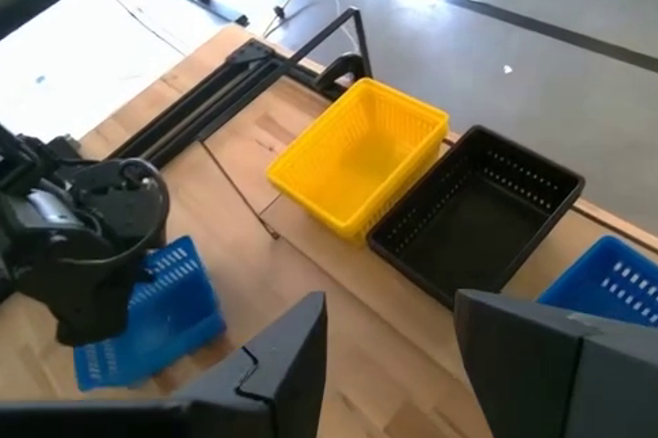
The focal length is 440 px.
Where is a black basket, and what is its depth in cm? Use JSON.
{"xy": [474, 210], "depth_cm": 45.7}
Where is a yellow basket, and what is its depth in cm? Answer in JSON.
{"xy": [358, 159], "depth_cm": 55.7}
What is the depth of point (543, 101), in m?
1.667
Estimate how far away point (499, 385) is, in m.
0.082
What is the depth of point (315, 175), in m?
0.537
